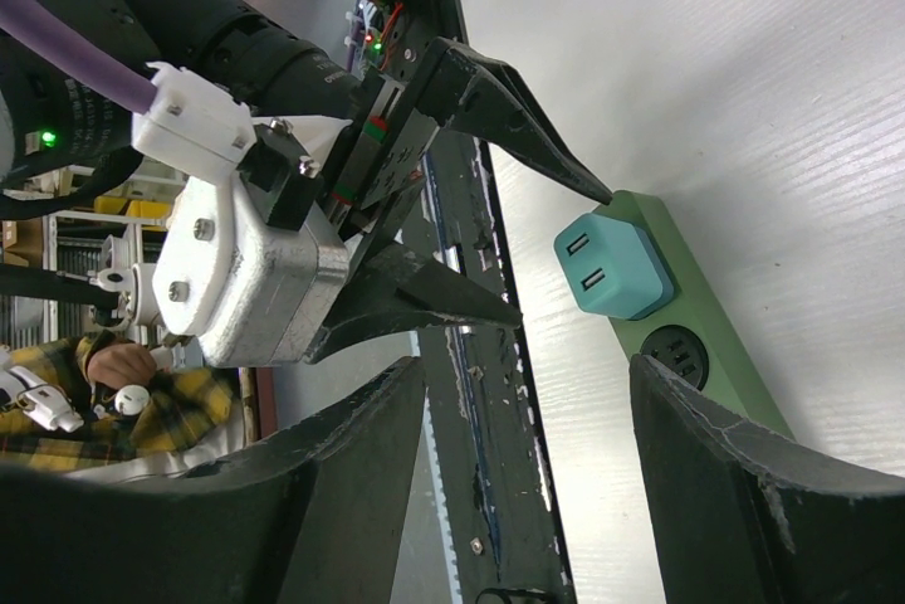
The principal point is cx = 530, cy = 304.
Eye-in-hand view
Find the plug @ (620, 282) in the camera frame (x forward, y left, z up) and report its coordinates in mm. 221, -37, 9
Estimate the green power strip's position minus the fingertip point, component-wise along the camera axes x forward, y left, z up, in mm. 100, -77, 13
